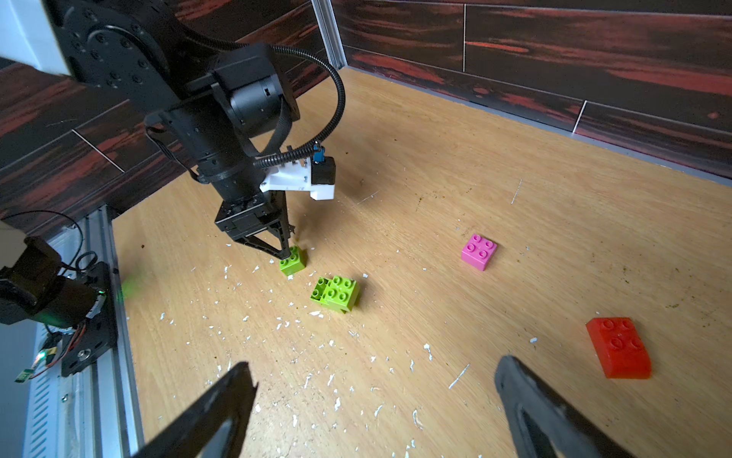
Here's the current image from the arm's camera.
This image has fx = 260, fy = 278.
(1) From the camera's view, to reach the pink studded plastic brick at 479,250, which way must the lime green lego brick at 293,264 travel horizontally?
Solution: right
(2) Answer farther or closer: relative to the camera, which way must the lime green lego brick at 293,264 move to reach the red studded plastic brick at 614,334?
Solution: closer
(3) Which lateral side of the fingertips, as seen in the photo, is the red studded plastic brick at 614,334 on?
Solution: right
(4) Moving the gripper 4.9 inches ahead, are its fingertips carried past the pink studded plastic brick at 479,250?
Solution: no
(5) Which vertical direction in the image is the red studded plastic brick at 614,334 from the lime green lego brick at 293,264? Answer up or down.
Solution: down
(6) For the pink studded plastic brick at 479,250 to reach the red studded plastic brick at 614,334, which vertical direction in the image does it need to move?
Solution: down
